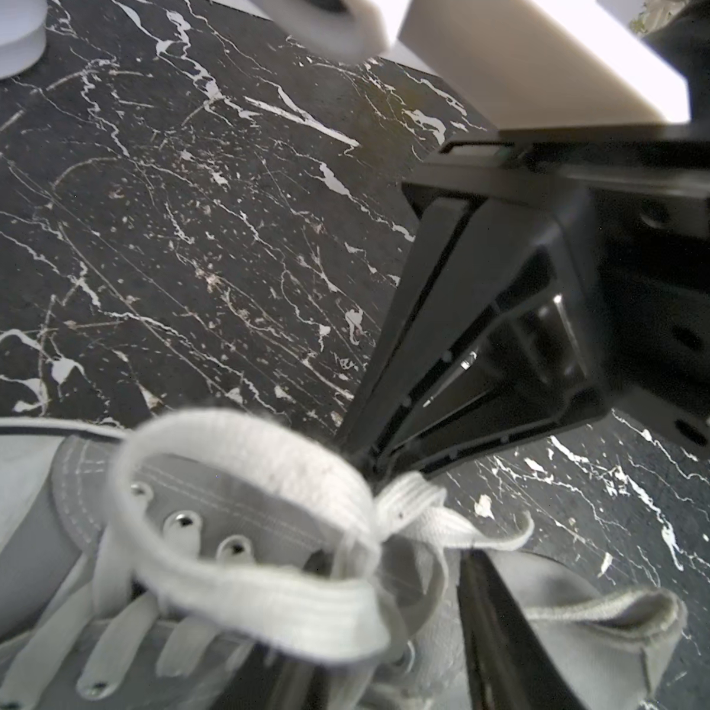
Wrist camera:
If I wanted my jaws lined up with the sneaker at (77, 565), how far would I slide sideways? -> left 80 mm
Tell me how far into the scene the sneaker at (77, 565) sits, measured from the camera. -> 98 mm
